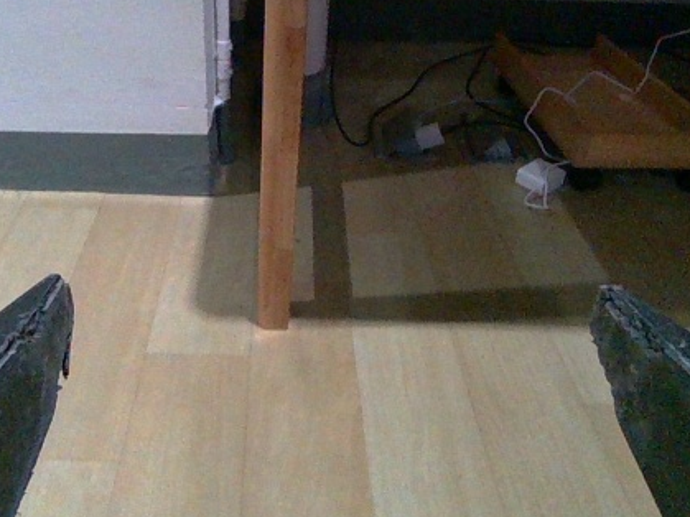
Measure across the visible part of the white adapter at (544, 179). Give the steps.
Physical span ≈ 6.8 cm
Edge pixels: (521, 167), (560, 187)
Apparent span = √((560 - 521)² + (187 - 167)²) = 44 px
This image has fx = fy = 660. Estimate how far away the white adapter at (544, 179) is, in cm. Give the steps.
Distance from the camera = focal length × physical span / apparent span = 660 × 6.8 / 44 = 102.0 cm
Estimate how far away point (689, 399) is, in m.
0.080
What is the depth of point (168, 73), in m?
1.019
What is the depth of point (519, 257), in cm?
92.5
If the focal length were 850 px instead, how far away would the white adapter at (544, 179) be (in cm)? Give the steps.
Distance from the camera = focal length × physical span / apparent span = 850 × 6.8 / 44 = 131.4 cm
